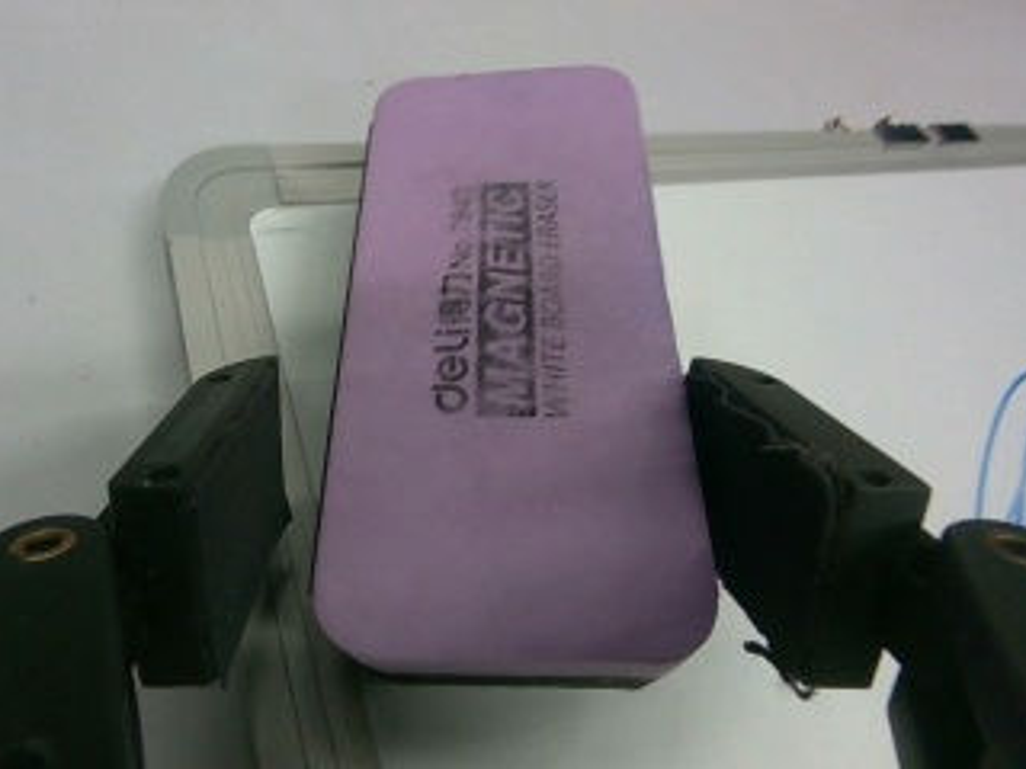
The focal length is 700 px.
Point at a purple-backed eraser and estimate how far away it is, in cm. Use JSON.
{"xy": [517, 568], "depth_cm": 7.9}
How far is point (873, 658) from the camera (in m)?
0.069
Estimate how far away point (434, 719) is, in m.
0.108
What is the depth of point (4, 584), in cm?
6.1
